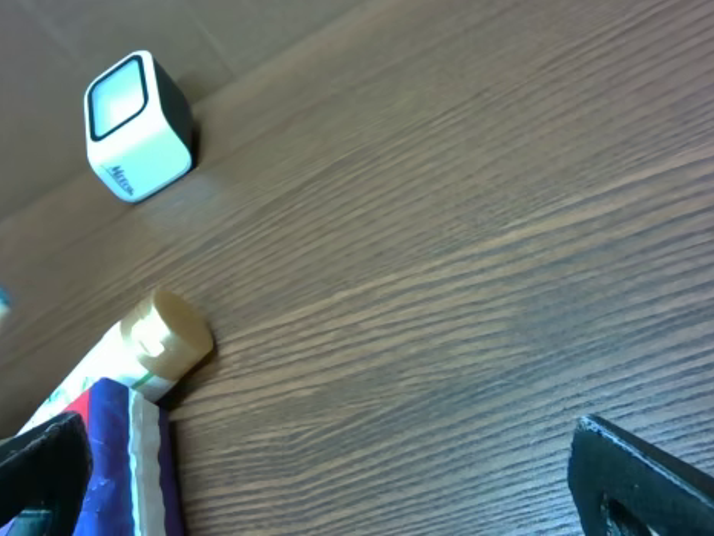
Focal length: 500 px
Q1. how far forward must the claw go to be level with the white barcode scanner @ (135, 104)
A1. The gripper's remaining advance to be level with the white barcode scanner @ (135, 104) is 40.8 centimetres.

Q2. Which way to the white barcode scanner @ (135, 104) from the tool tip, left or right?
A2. The lateral correction needed for the white barcode scanner @ (135, 104) is to the left.

